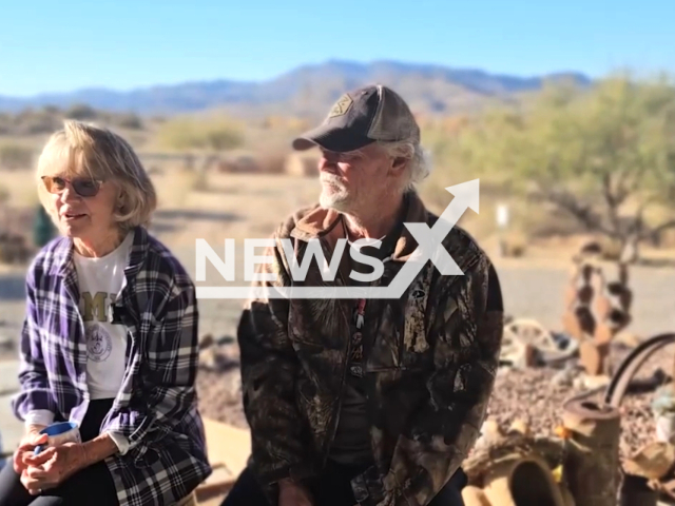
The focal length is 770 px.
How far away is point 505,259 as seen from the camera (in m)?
14.3

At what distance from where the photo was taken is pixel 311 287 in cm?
213

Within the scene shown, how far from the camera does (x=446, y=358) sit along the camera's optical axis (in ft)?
6.81

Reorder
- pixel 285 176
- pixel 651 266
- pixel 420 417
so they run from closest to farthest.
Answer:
1. pixel 420 417
2. pixel 651 266
3. pixel 285 176

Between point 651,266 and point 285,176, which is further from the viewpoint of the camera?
point 285,176

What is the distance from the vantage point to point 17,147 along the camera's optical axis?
101ft

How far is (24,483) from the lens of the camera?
1999 millimetres

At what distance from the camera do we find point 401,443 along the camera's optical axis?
2.05 metres

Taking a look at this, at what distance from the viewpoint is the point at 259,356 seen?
2191 mm

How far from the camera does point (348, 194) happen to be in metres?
2.08

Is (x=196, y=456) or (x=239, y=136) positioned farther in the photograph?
(x=239, y=136)

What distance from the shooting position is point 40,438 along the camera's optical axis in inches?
79.1

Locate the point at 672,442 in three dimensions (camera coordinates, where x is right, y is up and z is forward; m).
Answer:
(1.34, -0.76, 3.08)

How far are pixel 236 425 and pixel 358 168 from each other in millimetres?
2712

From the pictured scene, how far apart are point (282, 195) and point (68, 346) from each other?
78.6 ft

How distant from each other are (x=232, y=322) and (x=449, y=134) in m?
15.8

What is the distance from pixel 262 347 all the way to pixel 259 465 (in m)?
0.32

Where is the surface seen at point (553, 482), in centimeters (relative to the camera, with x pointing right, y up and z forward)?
(70, -74, 249)

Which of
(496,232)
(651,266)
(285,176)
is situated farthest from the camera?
(285,176)

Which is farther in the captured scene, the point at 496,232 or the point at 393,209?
the point at 496,232

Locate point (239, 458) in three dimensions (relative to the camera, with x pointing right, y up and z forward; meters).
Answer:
(-0.42, -0.89, 3.35)

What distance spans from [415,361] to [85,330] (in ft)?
3.06

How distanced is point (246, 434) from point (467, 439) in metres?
1.64
